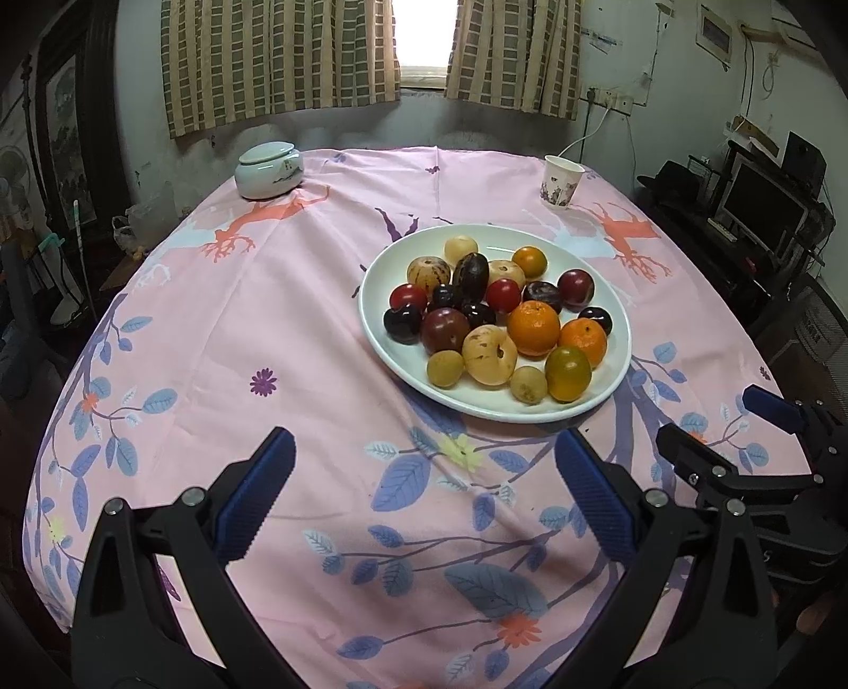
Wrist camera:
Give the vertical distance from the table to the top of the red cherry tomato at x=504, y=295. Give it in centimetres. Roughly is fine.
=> 4 cm
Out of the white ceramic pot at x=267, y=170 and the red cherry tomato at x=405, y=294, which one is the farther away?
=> the white ceramic pot
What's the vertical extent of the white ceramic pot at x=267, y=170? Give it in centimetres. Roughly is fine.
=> 8 cm
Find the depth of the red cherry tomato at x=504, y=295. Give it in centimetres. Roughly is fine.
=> 27 cm
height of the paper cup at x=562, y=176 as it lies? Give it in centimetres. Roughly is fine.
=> 8 cm
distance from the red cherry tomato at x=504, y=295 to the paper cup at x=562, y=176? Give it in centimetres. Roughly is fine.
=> 33 cm
